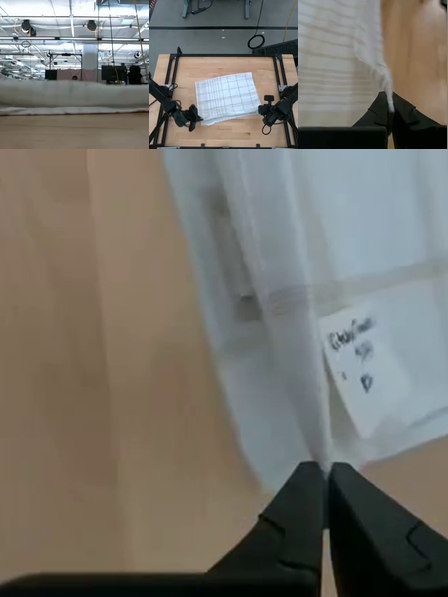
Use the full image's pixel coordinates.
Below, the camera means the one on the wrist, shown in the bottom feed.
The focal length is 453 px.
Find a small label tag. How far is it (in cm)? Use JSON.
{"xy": [362, 371], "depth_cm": 15.9}
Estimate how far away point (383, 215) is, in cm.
15.9
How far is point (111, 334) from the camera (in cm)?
15.1
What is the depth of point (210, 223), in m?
0.149
